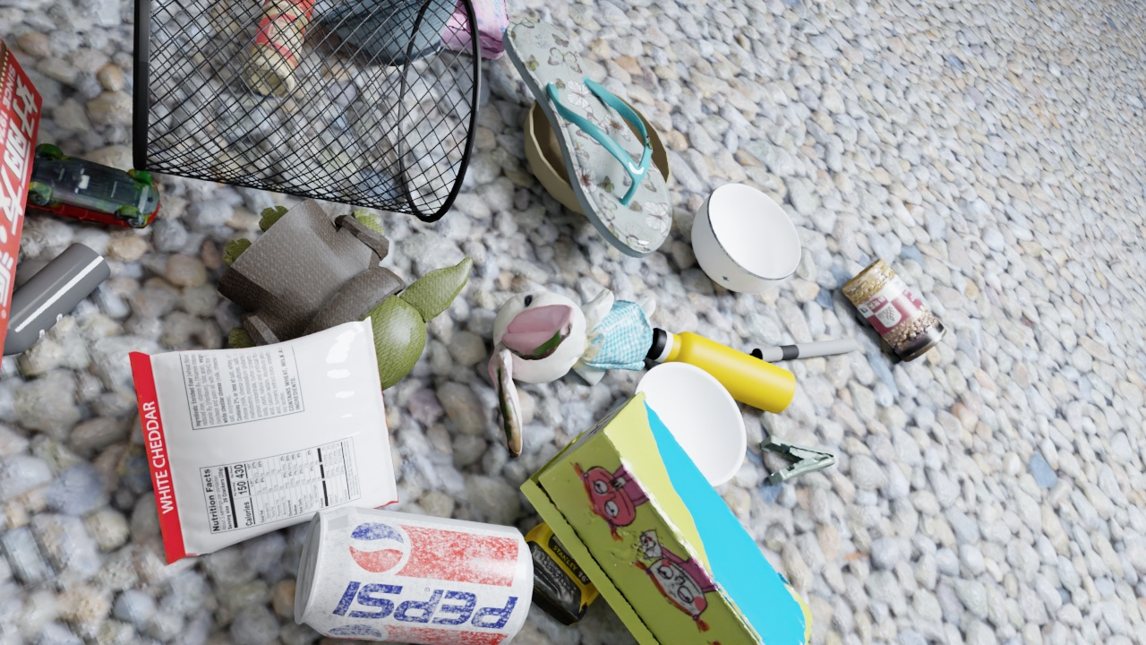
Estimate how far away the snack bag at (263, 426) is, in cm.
52.0
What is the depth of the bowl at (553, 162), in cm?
79.6
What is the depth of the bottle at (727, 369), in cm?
74.9
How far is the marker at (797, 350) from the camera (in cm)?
83.5
